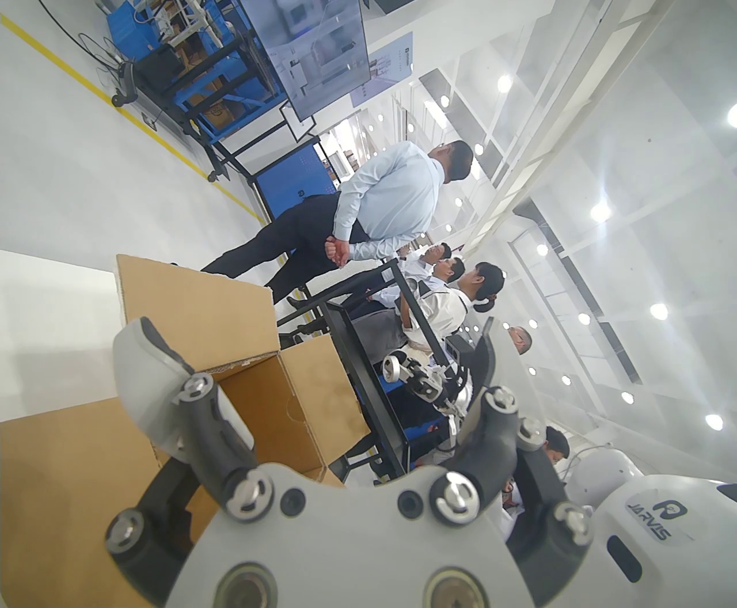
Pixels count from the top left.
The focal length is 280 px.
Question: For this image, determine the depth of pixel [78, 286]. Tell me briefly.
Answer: Approximately 0.37 meters.

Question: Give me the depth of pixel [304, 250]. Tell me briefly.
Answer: The camera is 1.51 meters from pixel [304, 250].

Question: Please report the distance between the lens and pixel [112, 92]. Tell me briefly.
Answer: Estimated at 1.64 meters.

